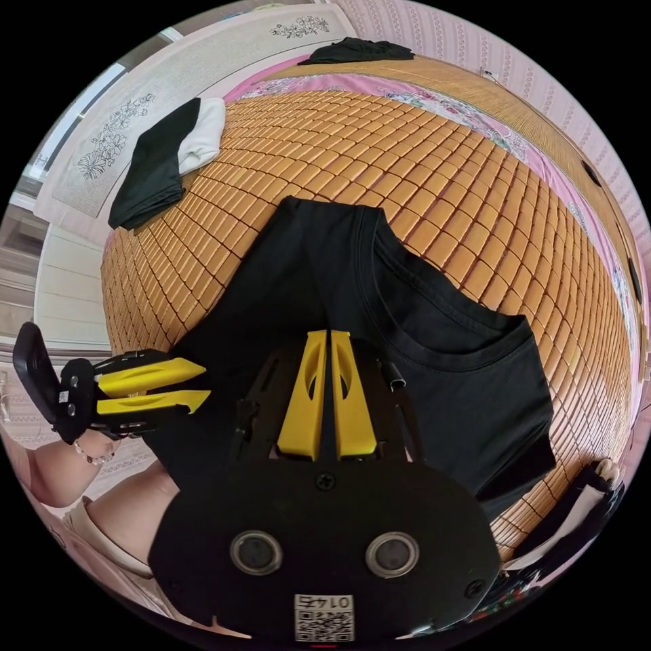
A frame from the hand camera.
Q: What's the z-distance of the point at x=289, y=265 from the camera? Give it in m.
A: 0.15 m.
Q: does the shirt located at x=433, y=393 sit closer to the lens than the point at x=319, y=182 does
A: Yes.
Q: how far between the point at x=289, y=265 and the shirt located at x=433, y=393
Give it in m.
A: 0.15 m.
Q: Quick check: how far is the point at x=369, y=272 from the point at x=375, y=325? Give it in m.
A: 0.04 m.
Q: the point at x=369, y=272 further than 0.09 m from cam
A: Yes.
